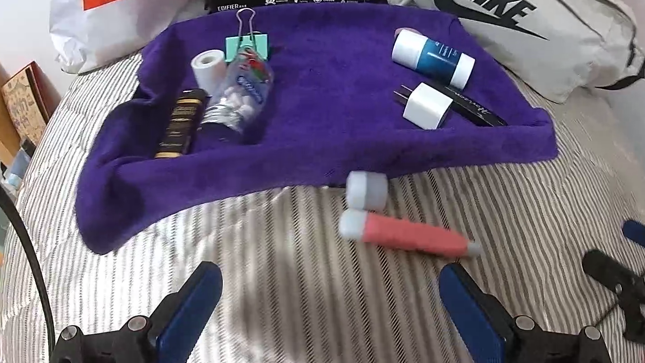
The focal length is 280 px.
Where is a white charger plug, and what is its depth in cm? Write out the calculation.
Pixel: (426, 106)
Opposite edges: (408, 97), (443, 117)
Span in pixels = sqrt((443 - 408)^2 + (117 - 97)^2) = 40 px
True span ≈ 2.9 cm
Depth = focal length * true span / span in pixels = 280 * 2.9 / 40 = 20.3 cm
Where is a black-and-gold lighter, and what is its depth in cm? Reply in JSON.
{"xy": [180, 129], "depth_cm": 17.9}
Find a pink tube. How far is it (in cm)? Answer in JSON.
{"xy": [407, 237], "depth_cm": 15.0}
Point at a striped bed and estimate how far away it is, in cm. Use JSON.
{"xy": [313, 348], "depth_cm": 12.5}
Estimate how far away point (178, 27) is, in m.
0.233
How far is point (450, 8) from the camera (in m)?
0.264
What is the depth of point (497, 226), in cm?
16.8
